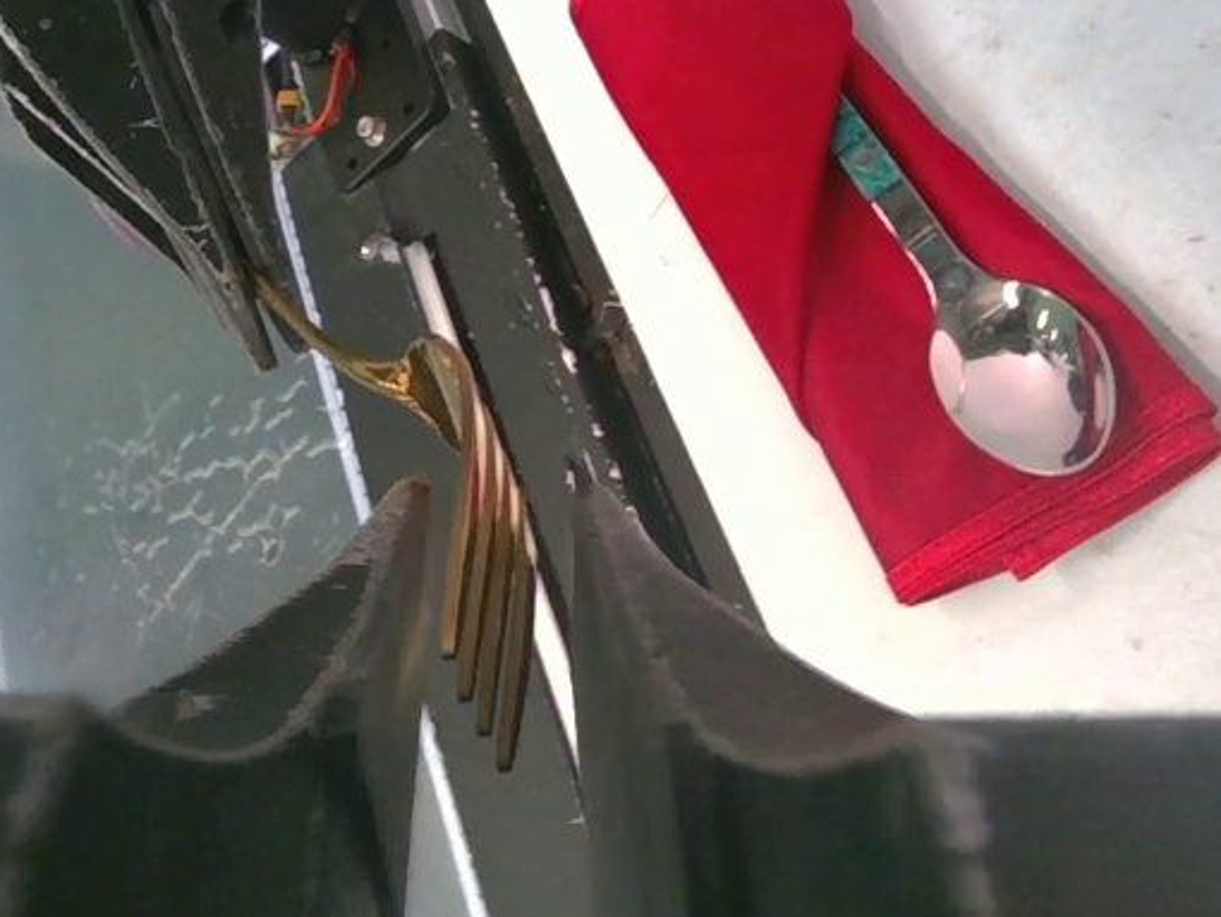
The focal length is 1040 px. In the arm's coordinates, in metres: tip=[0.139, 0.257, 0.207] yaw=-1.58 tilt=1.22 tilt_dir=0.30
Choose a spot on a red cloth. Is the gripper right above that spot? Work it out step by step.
Red cloth: at (709, 13)
Where the gripper would land: (920, 545)
Error right in the picture ~ -0.052 m
Error up in the picture ~ 0.179 m
Picture right, in the arm's axes = (cos(yaw), sin(yaw)) = (cos(-1.58), sin(-1.58)) = (-0.009, -1.000)
Picture up, in the arm's axes = (-sin(yaw), cos(yaw)) = (1.000, -0.009)
Move = error right * picture right + error up * picture up = -0.052 * (-0.009, -1.000) + 0.179 * (1.000, -0.009) = (0.179, 0.050) m
New position = tip + move = (0.139, 0.257) + (0.179, 0.050) = (0.318, 0.307) m
Distance to move = sqrt(0.179**2 + 0.050**2) = 0.186 m
Lined up (within 0.02 m)? 0.186 >= 0.02, so no
